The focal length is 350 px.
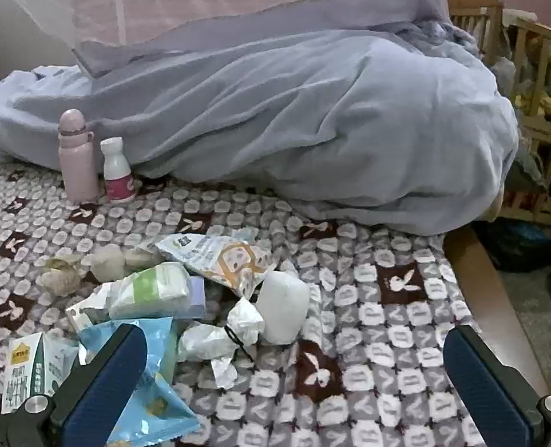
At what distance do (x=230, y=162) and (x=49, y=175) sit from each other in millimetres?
481

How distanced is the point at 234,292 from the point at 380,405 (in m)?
0.18

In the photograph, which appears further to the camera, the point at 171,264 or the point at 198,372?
the point at 171,264

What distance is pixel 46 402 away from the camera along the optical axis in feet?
0.21

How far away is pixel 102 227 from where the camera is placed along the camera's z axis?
1.634ft

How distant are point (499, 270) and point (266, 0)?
3.591 feet

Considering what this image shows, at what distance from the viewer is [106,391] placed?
0.08 metres

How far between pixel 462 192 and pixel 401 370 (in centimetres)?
23.1

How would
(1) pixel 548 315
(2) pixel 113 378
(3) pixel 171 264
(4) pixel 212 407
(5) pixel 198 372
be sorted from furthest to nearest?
(1) pixel 548 315 > (3) pixel 171 264 > (5) pixel 198 372 > (4) pixel 212 407 > (2) pixel 113 378

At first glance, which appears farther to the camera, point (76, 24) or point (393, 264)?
point (76, 24)

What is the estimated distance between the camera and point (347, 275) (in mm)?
380

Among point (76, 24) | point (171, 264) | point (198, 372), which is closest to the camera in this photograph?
point (198, 372)

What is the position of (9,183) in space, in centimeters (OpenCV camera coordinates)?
(-61.3, -9.3, 63.9)

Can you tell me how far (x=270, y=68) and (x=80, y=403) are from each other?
46.9cm

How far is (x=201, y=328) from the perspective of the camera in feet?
1.02

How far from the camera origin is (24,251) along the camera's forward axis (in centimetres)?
43.9

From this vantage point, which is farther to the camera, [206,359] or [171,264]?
[171,264]

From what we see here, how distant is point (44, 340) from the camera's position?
0.24 meters

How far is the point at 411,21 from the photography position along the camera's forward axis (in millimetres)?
578

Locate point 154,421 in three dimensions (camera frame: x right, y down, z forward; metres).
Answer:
(-0.086, 0.138, 0.209)

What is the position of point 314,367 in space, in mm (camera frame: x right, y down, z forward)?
(32, 123, 282)

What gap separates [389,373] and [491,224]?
984 millimetres

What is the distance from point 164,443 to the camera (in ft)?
0.74
